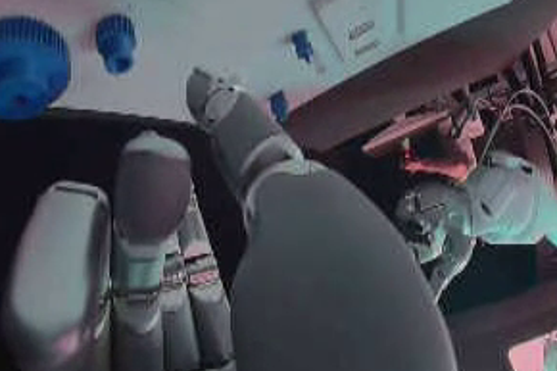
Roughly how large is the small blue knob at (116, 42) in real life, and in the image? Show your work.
Real size ≈ 2.7 cm
Edges: (116, 14), (116, 74)
Size in the image = 74 - 14 = 60 px
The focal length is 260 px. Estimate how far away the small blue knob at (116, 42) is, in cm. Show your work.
Depth = focal length · real size / size in the image = 260 · 2.7 / 60 = 11.7 cm
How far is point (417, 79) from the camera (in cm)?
36.4
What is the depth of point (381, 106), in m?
0.466
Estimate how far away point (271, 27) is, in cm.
17.2
